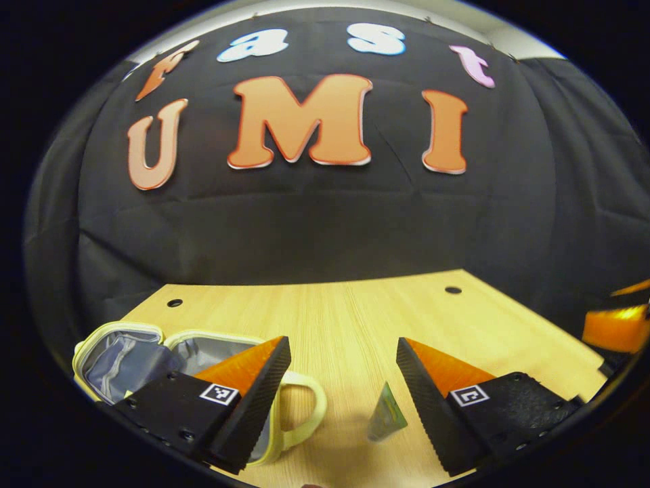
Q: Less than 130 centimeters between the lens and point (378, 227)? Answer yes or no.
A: yes
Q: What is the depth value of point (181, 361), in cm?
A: 27.7 centimeters
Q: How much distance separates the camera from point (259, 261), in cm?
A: 64.4 centimeters
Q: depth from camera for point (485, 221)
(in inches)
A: 24.7 inches
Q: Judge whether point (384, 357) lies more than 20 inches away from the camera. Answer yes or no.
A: no
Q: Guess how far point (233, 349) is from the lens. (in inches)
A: 13.0 inches
